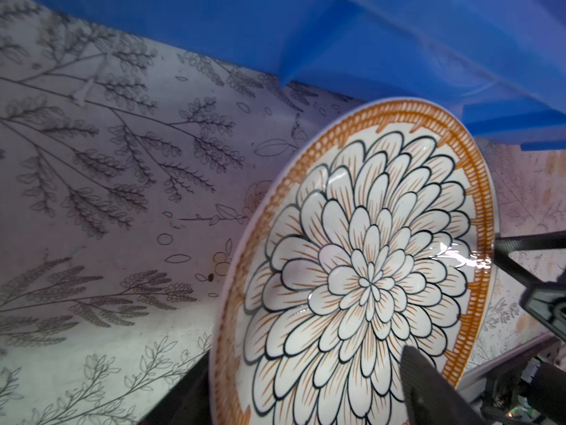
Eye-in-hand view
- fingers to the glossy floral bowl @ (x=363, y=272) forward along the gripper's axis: 0.06m
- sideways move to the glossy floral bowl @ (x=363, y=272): 0.03m right
